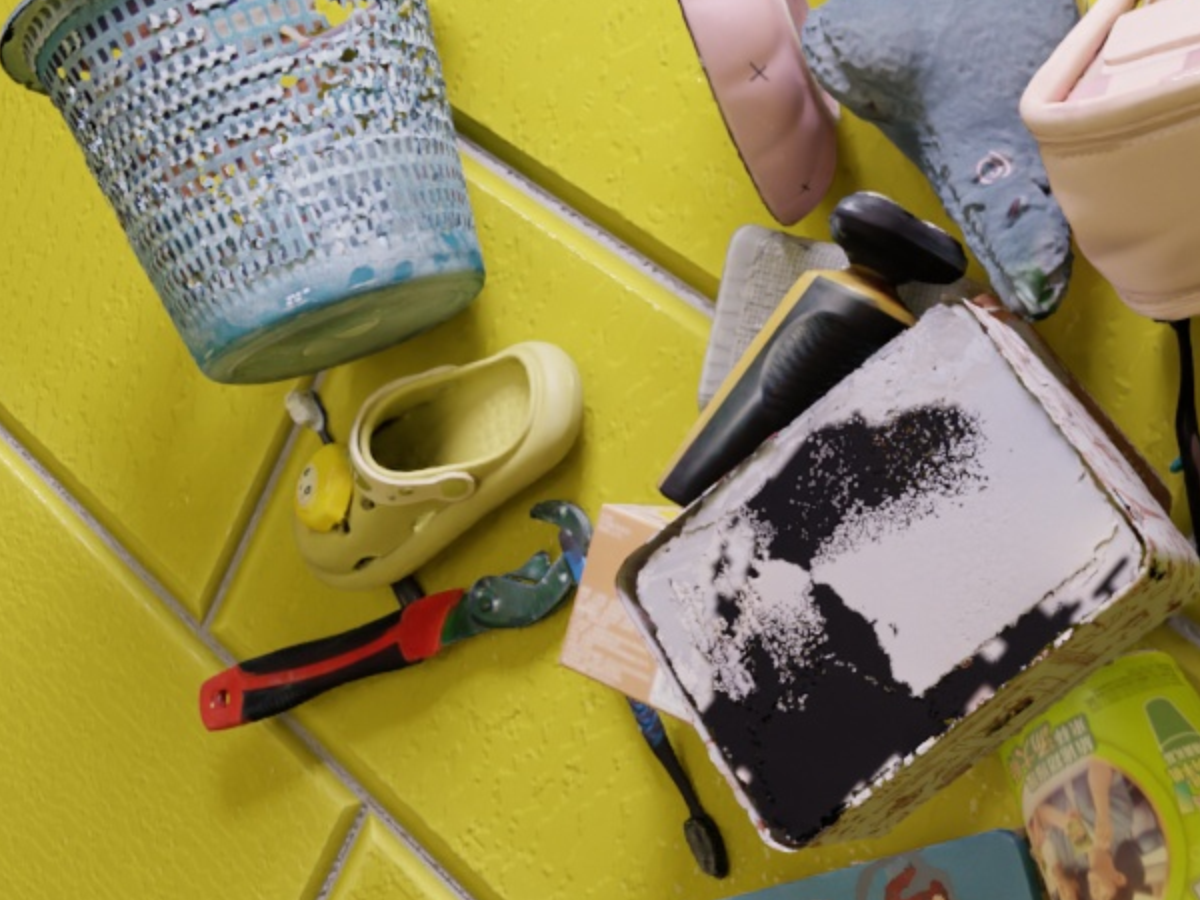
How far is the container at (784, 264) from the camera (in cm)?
80.8
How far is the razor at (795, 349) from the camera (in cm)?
75.1
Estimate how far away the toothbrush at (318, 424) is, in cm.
101.0
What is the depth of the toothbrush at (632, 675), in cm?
89.1
